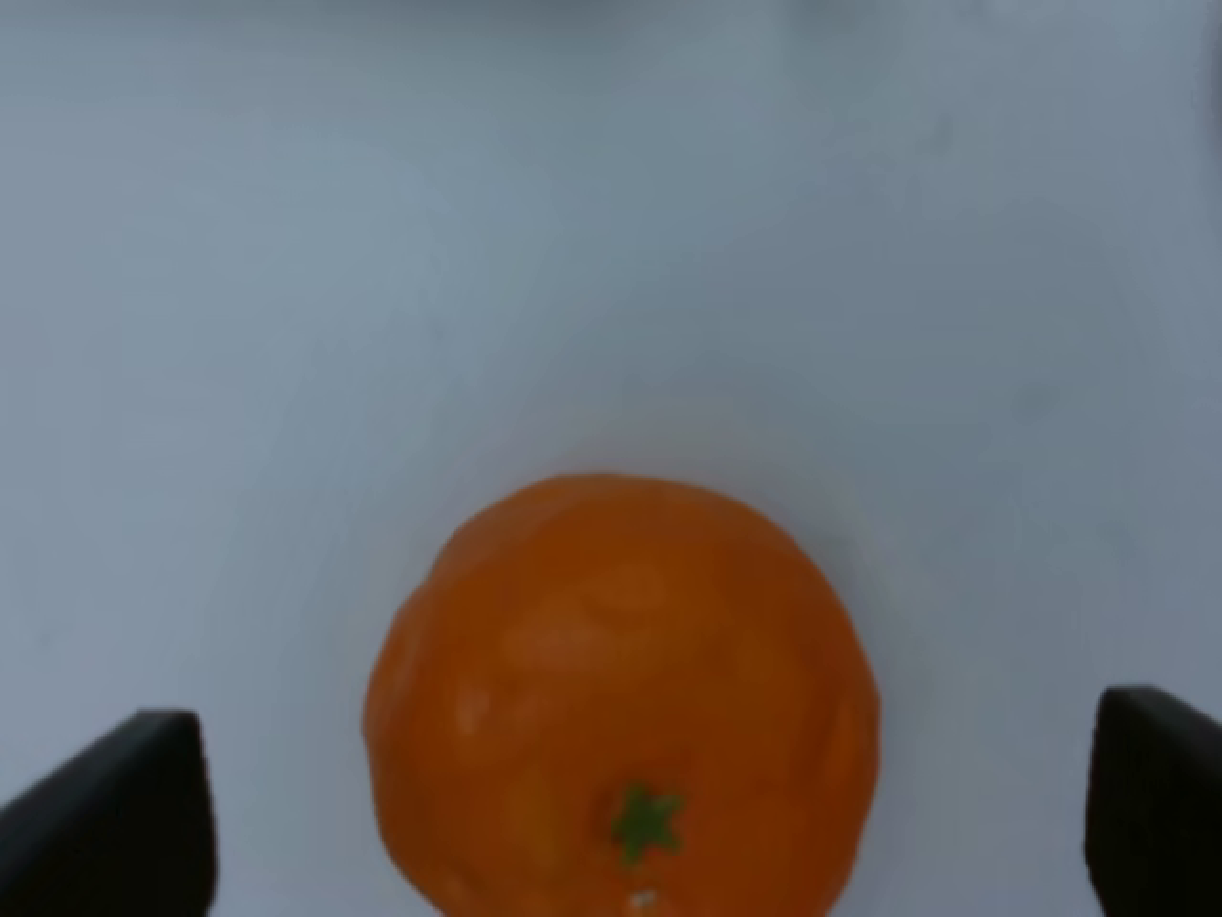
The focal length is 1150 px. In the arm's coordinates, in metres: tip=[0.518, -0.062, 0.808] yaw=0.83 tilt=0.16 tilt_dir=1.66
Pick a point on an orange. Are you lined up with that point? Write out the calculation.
Orange: pixel (621, 686)
Going straight down, the gripper lands at: (632, 692)
Gap right in the image ≈ -0.001 m
Gap up in the image ≈ 0.000 m
Image right, in the arm's axes = (cos(yaw), sin(yaw)) = (cos(0.83), sin(0.83)) = (0.675, 0.738)
Image up, in the arm's axes = (-sin(yaw), cos(yaw)) = (-0.738, 0.675)
Move = gap right × image right + gap up × image up = -0.001 × (0.675, 0.738) + 0.000 × (-0.738, 0.675) = (-0.001, -0.001) m
New position = tip + move = (0.518, -0.062) + (-0.001, -0.001) = (0.517, -0.063) m
Distance to move = √((-0.001)² + (-0.001)²) = 0.001 m
Lined up (within 0.02 m)? 0.001 < 0.02, so yes
